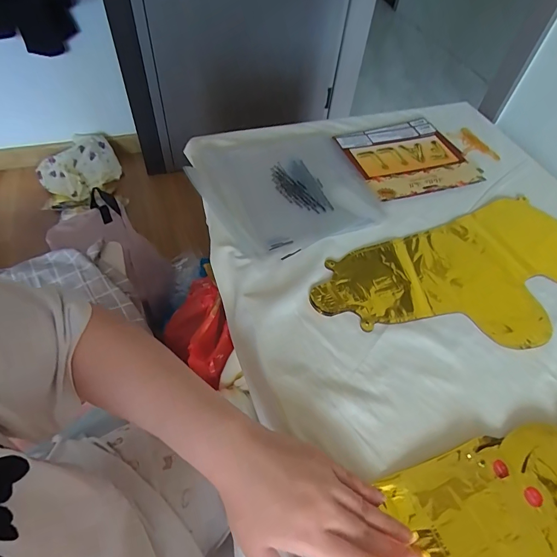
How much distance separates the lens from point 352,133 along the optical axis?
644mm

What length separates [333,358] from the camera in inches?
15.70

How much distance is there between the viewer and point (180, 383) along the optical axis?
1.131 ft

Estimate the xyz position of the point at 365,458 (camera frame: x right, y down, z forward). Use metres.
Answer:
(0.080, 0.166, 0.342)

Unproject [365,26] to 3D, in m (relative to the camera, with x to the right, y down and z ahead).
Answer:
(0.402, -1.168, 1.725)

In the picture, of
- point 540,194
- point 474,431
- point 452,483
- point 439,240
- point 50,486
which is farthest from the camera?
point 540,194

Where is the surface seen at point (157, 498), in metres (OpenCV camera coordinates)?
(-0.156, 0.283, 0.480)

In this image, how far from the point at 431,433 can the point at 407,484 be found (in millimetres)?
56

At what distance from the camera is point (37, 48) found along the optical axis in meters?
1.32

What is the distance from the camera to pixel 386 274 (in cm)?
47.2

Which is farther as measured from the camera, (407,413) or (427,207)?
(427,207)

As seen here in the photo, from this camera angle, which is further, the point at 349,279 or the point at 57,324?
the point at 349,279

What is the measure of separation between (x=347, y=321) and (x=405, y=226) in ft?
0.63

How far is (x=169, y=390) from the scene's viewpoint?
1.105 ft

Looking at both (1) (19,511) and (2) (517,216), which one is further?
(2) (517,216)

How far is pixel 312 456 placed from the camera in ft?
1.03

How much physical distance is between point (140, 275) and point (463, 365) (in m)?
1.03

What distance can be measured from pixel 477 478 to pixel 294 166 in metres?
0.45

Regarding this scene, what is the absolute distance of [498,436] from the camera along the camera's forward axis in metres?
0.36

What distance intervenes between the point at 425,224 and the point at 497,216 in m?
0.11

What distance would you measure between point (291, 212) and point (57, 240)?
2.698 ft

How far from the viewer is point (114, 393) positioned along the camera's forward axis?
0.33 metres

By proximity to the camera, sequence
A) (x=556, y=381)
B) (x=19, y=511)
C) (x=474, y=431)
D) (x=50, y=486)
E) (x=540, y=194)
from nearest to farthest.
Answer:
(x=19, y=511) < (x=50, y=486) < (x=474, y=431) < (x=556, y=381) < (x=540, y=194)
